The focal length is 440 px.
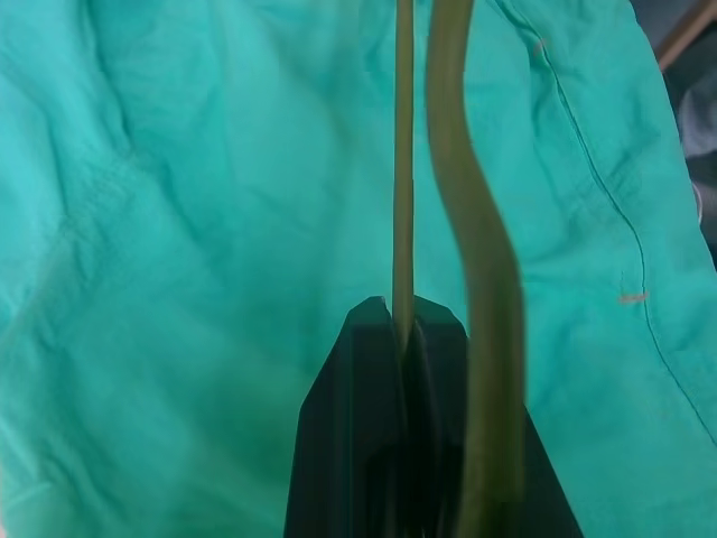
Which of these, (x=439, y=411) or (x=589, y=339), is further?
(x=589, y=339)

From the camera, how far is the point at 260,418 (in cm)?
14.6

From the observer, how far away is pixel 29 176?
15.6 cm

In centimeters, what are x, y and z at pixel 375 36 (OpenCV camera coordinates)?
(0.8, -10.8, 20.1)

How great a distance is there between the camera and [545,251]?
6.98 inches

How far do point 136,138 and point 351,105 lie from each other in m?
0.086

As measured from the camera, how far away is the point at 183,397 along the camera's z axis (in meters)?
0.143

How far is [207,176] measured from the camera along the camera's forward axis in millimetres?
172

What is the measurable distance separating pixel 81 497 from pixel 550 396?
154mm

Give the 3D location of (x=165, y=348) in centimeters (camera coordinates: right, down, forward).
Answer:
(-6.5, 2.6, 14.7)

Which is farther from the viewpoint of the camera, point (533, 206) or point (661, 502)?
point (533, 206)

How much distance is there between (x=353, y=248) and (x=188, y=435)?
0.277 ft

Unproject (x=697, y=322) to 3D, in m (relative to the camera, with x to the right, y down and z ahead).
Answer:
(0.129, 0.019, 0.166)

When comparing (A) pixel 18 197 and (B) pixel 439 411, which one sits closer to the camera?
(B) pixel 439 411

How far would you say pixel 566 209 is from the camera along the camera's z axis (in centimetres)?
18.5

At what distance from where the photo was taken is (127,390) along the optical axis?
13.9cm

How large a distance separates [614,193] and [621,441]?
0.099 meters

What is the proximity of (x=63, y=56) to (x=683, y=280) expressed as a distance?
25.2 centimetres

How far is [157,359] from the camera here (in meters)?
0.145

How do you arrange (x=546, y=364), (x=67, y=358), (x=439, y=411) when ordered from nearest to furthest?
(x=439, y=411) < (x=67, y=358) < (x=546, y=364)

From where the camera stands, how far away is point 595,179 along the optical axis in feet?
0.620

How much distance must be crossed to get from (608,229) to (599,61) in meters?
0.084

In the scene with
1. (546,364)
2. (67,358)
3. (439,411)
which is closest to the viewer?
(439,411)
